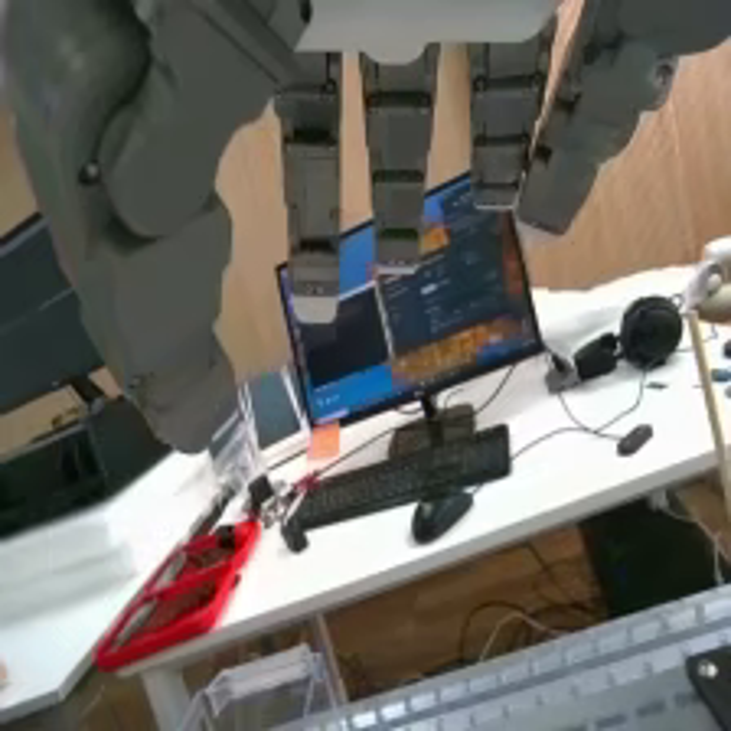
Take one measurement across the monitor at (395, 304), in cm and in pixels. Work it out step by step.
Actual size ~ 54.2 cm
Endpoints: (291, 344), (520, 257)
Size in the image = sqrt((520 - 291)**2 + (344 - 257)**2) = 245 px
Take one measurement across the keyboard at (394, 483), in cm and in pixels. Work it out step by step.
Actual size ~ 42.3 cm
Endpoints: (297, 513), (506, 450)
Size in the image = sqrt((506 - 297)**2 + (513 - 450)**2) = 218 px
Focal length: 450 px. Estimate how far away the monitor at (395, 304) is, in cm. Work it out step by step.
Depth = focal length * actual size / size in the image = 450 * 54.2 / 245 = 99.6 cm
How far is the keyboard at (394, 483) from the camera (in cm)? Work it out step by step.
Depth = focal length * actual size / size in the image = 450 * 42.3 / 218 = 87.3 cm
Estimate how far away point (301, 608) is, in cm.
67.3
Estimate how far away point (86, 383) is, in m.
1.187
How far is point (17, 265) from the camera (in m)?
1.154
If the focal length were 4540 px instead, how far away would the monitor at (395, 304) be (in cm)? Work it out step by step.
Depth = focal length * actual size / size in the image = 4540 * 54.2 / 245 = 1004.4 cm
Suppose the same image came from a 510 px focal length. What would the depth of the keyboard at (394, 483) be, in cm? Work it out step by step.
Depth = focal length * actual size / size in the image = 510 * 42.3 / 218 = 99.0 cm
